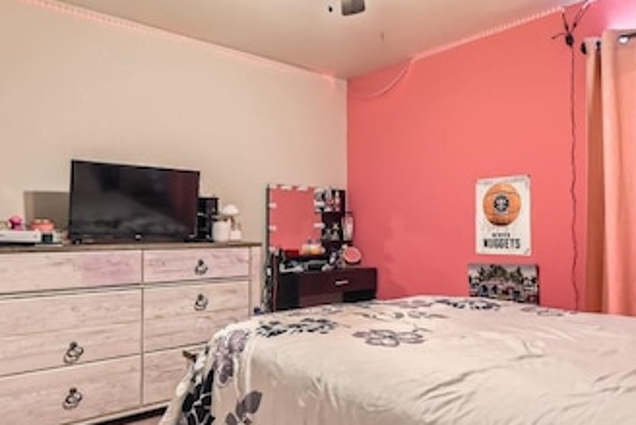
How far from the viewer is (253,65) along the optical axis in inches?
157

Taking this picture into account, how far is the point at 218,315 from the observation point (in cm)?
316

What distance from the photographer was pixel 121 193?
312 cm

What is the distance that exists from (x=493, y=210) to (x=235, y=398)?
7.68 ft

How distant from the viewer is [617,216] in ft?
8.37

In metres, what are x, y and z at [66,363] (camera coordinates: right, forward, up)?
(-1.27, 2.68, -0.79)

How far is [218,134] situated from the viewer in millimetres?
3794

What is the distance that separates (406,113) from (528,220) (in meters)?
1.38

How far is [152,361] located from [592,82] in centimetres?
299

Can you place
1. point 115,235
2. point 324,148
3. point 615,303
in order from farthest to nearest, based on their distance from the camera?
point 324,148, point 115,235, point 615,303

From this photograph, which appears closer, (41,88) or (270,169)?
(41,88)

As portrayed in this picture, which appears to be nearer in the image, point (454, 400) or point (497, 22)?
point (454, 400)

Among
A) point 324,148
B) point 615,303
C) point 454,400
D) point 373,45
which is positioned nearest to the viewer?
point 454,400

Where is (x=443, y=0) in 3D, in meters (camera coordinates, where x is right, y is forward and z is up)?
(0.77, 2.93, 1.26)

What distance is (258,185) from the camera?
4001mm

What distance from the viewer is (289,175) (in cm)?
417

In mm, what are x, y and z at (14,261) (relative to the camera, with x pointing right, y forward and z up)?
(-1437, 2544, -240)

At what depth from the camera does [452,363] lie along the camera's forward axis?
1244 millimetres

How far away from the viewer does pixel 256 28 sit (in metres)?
3.43

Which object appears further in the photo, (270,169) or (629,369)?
(270,169)

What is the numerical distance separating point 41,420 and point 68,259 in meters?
0.81

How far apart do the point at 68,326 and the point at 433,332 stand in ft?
6.45

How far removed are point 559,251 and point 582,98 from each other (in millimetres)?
936
